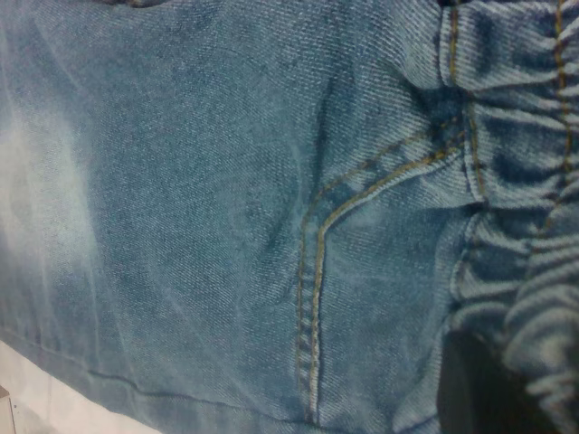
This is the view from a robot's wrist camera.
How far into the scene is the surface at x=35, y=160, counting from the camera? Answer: 30.7 cm.
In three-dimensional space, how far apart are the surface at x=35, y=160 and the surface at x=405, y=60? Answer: 24.1 cm.
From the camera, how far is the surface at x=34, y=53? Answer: 27.7 cm.
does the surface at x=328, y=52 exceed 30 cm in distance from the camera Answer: No.
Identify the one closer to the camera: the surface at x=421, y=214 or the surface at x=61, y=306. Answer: The surface at x=421, y=214.
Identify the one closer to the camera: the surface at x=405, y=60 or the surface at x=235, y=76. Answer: The surface at x=405, y=60.
